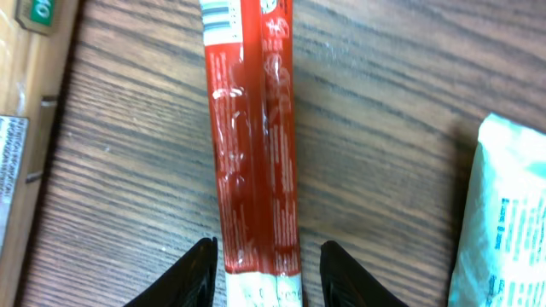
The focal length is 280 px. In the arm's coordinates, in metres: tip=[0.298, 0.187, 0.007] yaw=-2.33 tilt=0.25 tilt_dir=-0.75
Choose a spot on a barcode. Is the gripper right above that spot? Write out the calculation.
Barcode: at (215, 34)
Where the gripper would land: (270, 253)
Error right in the picture ~ -0.017 m
Error up in the picture ~ 0.071 m
Picture right, in the arm's axes = (cos(yaw), sin(yaw)) = (cos(-2.33), sin(-2.33)) = (-0.688, -0.725)
Picture up, in the arm's axes = (-sin(yaw), cos(yaw)) = (0.725, -0.688)
Move = error right * picture right + error up * picture up = -0.017 * (-0.688, -0.725) + 0.071 * (0.725, -0.688) = (0.063, -0.037) m
New position = tip + move = (0.298, 0.187) + (0.063, -0.037) = (0.361, 0.150) m
Length of the move = sqrt(0.063**2 + (-0.037)**2) = 0.073 m
Lined up (within 0.02 m)? 0.073 >= 0.02, so no
